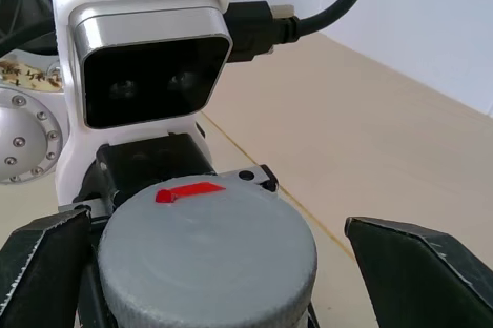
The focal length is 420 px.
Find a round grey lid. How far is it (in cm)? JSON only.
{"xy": [207, 273], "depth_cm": 7.8}
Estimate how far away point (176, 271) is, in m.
0.08
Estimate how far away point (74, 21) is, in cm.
10.3
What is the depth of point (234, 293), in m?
0.07
